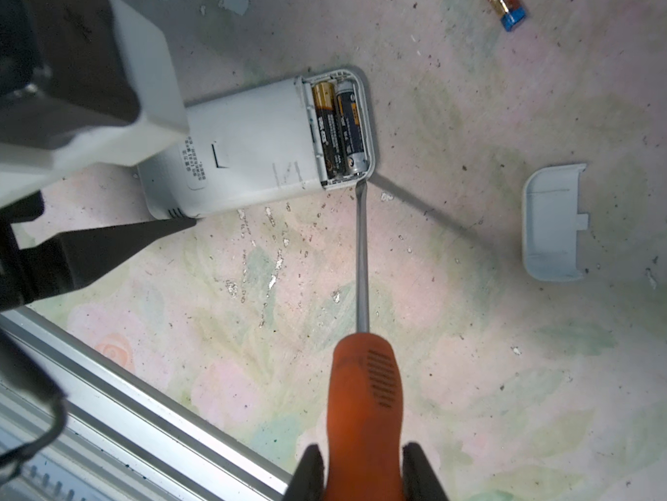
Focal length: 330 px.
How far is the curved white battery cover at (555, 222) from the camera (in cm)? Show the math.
Real size ≈ 3.5 cm
Edge pixels: (522, 222), (588, 222)
Apparent size = 588 - 522 = 66 px
Depth = focal length · real size / apparent size = 330 · 3.5 / 66 = 17.5 cm
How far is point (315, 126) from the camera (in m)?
0.175
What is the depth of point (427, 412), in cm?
21.0
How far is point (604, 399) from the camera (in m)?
0.196
